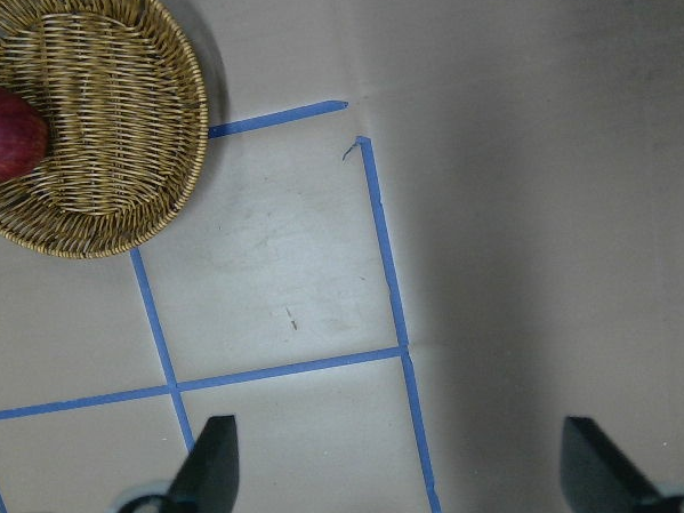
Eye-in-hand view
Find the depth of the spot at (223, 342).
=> 52.7 centimeters
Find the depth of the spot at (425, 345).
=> 50.9 centimeters
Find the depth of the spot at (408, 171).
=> 47.3 centimeters
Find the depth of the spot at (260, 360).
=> 52.8 centimeters
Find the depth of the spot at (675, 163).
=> 45.0 centimeters
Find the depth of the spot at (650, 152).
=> 45.0 centimeters
